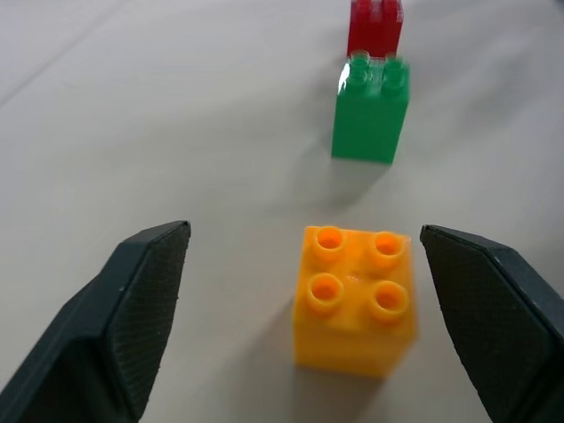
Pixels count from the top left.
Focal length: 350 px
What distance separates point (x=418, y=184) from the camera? Roughly 169 mm.
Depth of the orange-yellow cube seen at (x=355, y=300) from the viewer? Roughly 94 mm.
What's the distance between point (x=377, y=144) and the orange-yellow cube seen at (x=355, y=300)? Roughly 105 mm.
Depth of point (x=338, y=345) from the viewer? Roughly 101 mm.
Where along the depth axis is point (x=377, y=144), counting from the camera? Roughly 176 mm.
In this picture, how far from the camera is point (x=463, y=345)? Roughly 80 mm.
